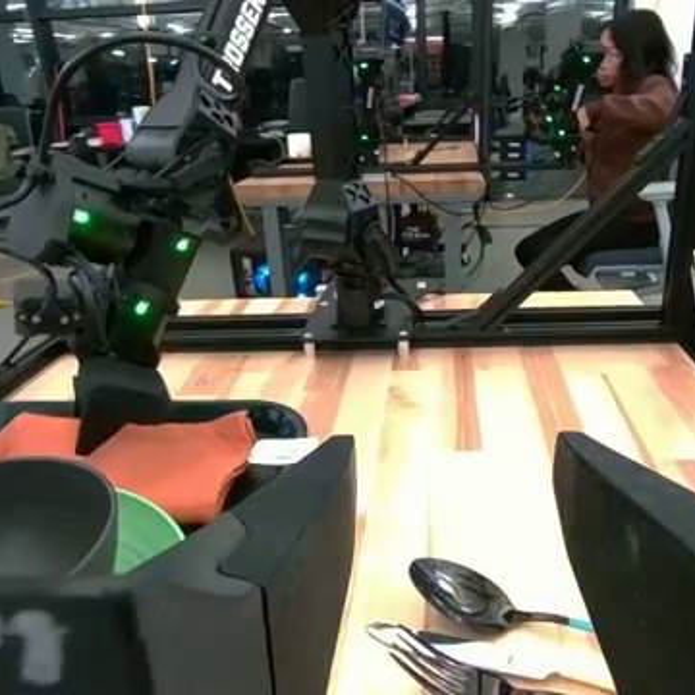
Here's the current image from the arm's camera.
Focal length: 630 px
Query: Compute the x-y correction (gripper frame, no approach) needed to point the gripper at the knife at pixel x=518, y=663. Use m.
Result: To center the knife at pixel x=518, y=663 on the tool axis, the gripper moves 0.050 m right and 0.212 m down.
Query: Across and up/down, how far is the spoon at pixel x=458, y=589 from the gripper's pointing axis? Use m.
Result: It's 0.020 m right and 0.192 m down in the gripper's frame.
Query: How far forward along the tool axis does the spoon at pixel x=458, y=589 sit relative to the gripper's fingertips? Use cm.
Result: That'd be 19.1 cm.
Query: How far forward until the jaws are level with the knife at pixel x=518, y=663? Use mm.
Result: The knife at pixel x=518, y=663: 158 mm.
